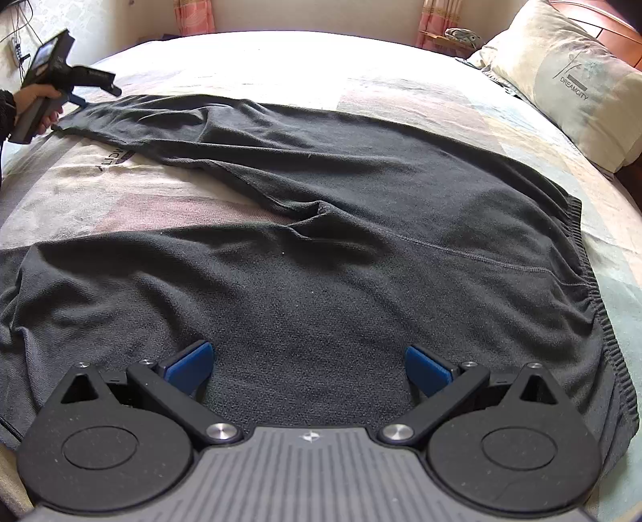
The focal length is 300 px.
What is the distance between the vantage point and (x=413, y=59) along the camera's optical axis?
71.8 centimetres

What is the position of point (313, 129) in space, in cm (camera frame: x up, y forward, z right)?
(16.3, 30.3, 0.2)

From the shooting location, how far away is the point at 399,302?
16.9 cm

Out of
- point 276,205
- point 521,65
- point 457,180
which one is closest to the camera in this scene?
point 276,205

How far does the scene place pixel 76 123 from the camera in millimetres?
333

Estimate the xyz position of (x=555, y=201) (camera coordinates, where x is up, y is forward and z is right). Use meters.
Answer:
(0.082, 0.240, 0.268)

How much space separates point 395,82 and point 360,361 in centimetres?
52.6

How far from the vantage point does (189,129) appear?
30.3 cm

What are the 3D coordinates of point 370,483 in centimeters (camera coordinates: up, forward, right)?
(-3.6, 4.2, 1.0)

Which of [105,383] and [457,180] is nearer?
[105,383]

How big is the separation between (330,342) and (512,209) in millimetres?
214

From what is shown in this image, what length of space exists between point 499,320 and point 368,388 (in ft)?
0.324

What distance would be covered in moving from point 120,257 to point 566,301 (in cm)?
33.9

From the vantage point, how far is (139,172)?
25.0cm

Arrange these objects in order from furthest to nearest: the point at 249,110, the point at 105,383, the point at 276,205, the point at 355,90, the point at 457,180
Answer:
the point at 355,90 → the point at 249,110 → the point at 457,180 → the point at 276,205 → the point at 105,383

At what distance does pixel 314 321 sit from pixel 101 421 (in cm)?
12.2

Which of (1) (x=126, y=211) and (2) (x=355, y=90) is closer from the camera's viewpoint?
(1) (x=126, y=211)

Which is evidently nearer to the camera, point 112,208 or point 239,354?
point 239,354

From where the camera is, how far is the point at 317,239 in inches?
7.48

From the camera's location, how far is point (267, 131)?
0.293 meters

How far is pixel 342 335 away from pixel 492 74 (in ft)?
3.953

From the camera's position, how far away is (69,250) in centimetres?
17.5

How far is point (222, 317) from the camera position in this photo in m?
0.159
